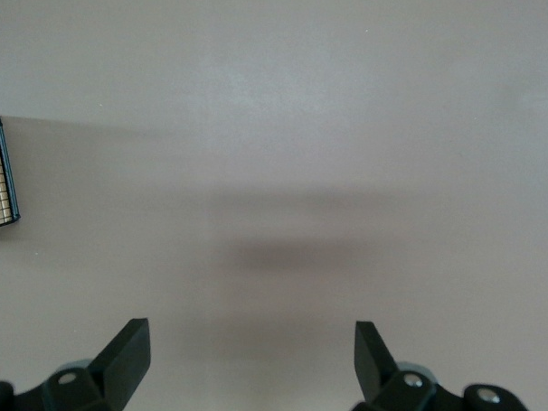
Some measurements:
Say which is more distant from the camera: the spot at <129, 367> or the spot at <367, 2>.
The spot at <367, 2>
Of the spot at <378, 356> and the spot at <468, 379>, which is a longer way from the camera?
The spot at <468, 379>
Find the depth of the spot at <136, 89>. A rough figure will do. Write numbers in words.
Fifty centimetres
